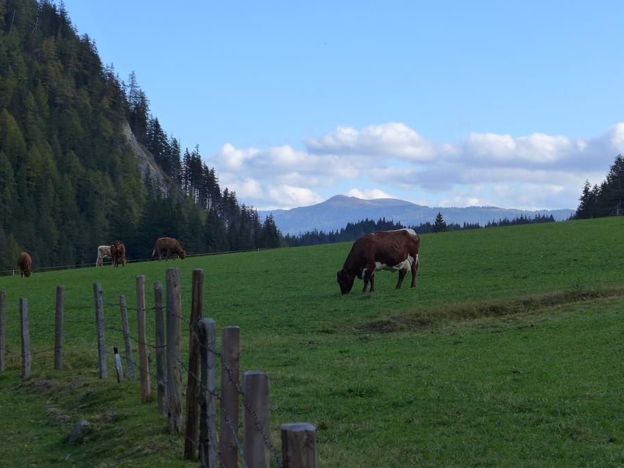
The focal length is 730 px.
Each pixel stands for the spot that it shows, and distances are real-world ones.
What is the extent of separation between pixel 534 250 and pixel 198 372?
113 ft

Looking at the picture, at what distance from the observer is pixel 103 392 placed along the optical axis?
13666mm

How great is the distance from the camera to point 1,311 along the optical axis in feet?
58.5

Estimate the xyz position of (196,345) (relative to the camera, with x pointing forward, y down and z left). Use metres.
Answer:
(8.99, 1.38, 1.43)

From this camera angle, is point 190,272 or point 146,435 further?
point 190,272

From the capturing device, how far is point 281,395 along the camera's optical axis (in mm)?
12946

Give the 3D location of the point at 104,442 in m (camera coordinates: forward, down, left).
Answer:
(10.74, 3.11, 3.09)

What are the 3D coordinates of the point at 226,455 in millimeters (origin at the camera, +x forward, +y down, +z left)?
(6836, 2094, 809)

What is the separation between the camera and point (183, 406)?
11080mm

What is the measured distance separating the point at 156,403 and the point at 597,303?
613 inches

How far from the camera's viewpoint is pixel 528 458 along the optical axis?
859 centimetres

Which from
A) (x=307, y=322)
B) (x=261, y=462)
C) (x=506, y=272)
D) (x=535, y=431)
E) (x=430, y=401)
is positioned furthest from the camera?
(x=506, y=272)

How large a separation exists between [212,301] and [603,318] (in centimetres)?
1673

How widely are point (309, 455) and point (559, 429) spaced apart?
646 centimetres

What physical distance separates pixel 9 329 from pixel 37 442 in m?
15.6

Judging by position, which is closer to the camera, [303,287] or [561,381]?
[561,381]

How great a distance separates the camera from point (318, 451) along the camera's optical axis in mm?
9229

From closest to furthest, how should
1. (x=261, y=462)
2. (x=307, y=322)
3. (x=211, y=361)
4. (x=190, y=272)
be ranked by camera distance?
(x=261, y=462) → (x=211, y=361) → (x=307, y=322) → (x=190, y=272)

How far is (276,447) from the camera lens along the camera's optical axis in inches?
370

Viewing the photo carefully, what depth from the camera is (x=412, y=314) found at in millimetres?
23475

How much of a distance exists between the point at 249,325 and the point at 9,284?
2821cm

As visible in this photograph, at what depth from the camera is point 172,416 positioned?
10.2 metres

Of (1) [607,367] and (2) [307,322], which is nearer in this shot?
(1) [607,367]
